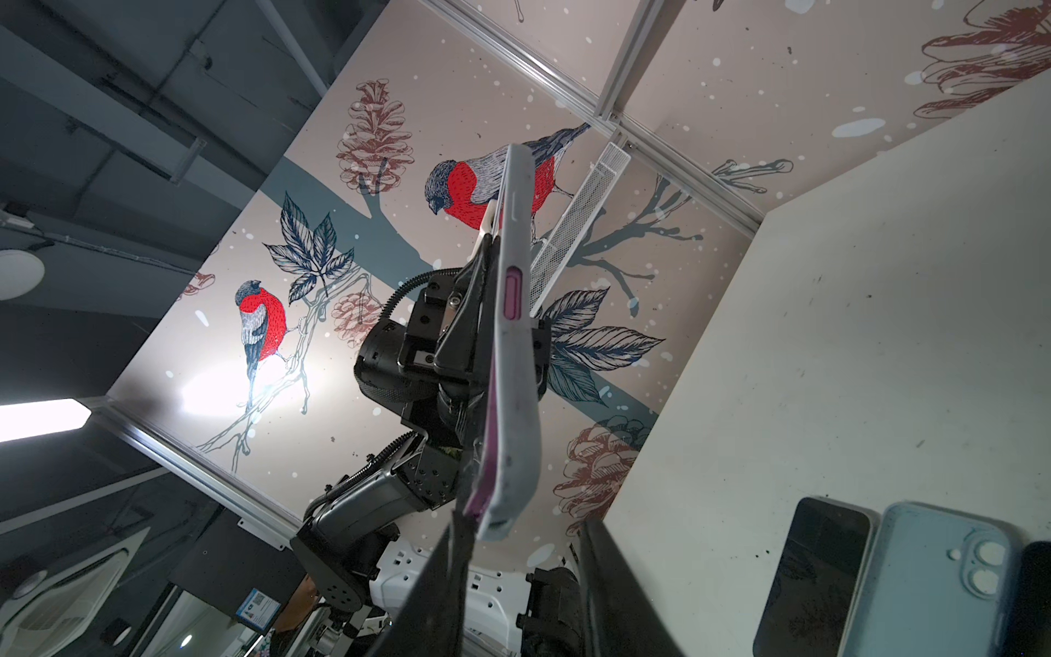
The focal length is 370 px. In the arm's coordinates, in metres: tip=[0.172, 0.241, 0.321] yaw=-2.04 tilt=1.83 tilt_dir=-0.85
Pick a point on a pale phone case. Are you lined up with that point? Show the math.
Pale phone case: pixel (515, 398)
Spot straight below the gripper: (519, 533)
Gap right in the image ≈ 0.025 m
Gap up in the image ≈ 0.001 m
Image right, in the arm's axes = (cos(yaw), sin(yaw)) = (cos(-2.04), sin(-2.04)) = (-0.452, -0.892)
Image up, in the arm's axes = (-sin(yaw), cos(yaw)) = (0.892, -0.452)
Move = gap right * image right + gap up * image up = 0.025 * (-0.452, -0.892) + 0.001 * (0.892, -0.452) = (-0.010, -0.023) m
Target = tip + move = (0.172, 0.241) + (-0.010, -0.023) = (0.162, 0.218) m
Distance to move = sqrt((-0.010)^2 + (-0.023)^2) = 0.025 m
Lined up (within 0.02 m)? 0.025 >= 0.02, so no
